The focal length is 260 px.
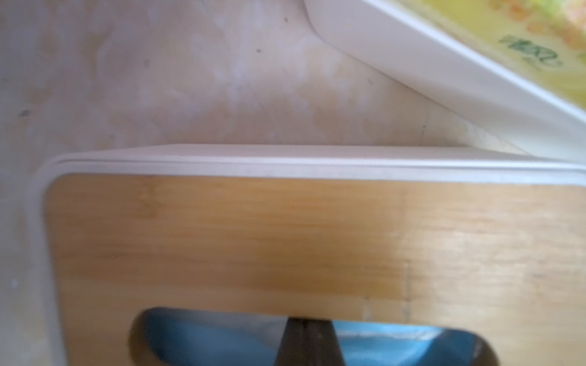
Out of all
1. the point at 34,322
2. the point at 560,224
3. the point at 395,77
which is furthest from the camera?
the point at 34,322

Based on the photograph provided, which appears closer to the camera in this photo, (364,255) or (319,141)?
(364,255)

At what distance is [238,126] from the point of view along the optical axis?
13.8 centimetres

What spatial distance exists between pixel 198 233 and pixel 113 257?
0.03 meters

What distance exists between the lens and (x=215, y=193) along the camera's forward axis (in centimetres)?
7.8

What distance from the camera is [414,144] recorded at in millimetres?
127

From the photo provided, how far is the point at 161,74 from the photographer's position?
0.14 meters

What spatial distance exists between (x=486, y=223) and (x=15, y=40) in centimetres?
22.8

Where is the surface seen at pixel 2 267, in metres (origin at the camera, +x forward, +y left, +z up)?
(0.175, 0.178, -0.048)

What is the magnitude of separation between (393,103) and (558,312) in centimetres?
9.1

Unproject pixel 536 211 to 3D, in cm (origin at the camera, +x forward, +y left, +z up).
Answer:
(6.9, -6.6, -0.7)

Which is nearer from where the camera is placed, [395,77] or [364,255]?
[364,255]

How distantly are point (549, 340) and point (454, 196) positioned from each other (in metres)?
0.05

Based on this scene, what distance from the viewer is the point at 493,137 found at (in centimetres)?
12.1

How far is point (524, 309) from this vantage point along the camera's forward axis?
2.89 inches

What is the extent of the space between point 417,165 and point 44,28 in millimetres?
191

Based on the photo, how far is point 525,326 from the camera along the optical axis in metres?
0.07

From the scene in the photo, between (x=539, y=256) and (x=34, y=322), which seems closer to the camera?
(x=539, y=256)

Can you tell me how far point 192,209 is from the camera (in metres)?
0.08

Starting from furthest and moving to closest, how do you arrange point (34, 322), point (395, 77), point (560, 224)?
point (34, 322) → point (395, 77) → point (560, 224)

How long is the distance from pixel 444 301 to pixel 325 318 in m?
0.03

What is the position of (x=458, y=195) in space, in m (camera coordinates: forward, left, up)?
(0.070, -0.045, -0.003)

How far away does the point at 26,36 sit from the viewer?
145 millimetres
